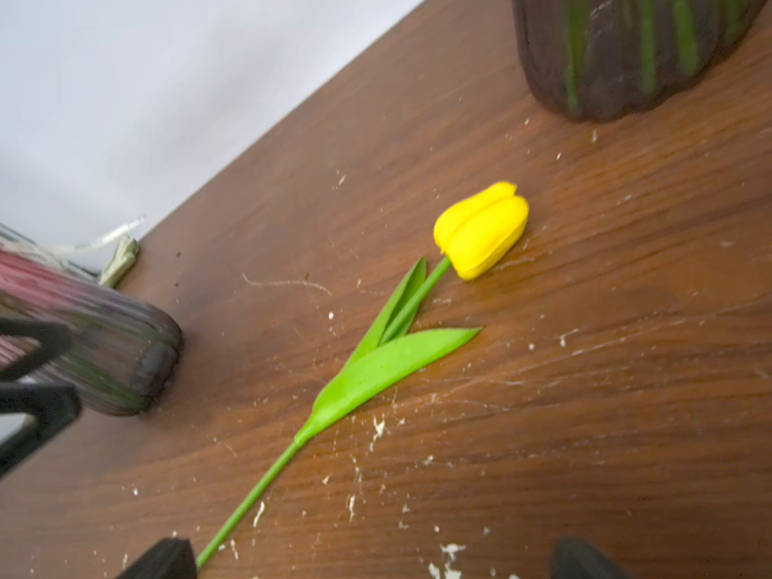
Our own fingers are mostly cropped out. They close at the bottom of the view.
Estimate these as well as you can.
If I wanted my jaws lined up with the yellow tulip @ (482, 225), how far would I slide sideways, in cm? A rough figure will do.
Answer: 6 cm right
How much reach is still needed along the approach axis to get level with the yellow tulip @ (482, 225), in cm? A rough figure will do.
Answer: 13 cm
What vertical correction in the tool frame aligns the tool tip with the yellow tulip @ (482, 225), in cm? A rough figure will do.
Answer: 5 cm up
